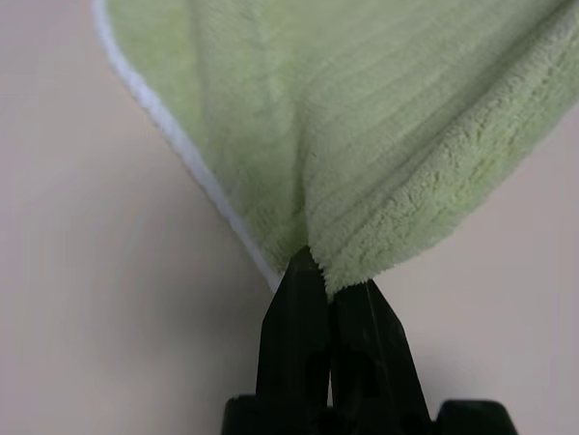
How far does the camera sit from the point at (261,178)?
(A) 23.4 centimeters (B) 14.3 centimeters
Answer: B
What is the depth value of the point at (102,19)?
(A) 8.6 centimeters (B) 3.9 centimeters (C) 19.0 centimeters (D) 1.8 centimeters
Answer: C
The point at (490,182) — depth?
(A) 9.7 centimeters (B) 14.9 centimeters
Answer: B
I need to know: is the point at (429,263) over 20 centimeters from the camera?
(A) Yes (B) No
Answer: B
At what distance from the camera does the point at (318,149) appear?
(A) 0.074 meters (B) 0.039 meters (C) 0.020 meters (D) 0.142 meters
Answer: D
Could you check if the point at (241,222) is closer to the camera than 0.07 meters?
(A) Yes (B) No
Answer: B
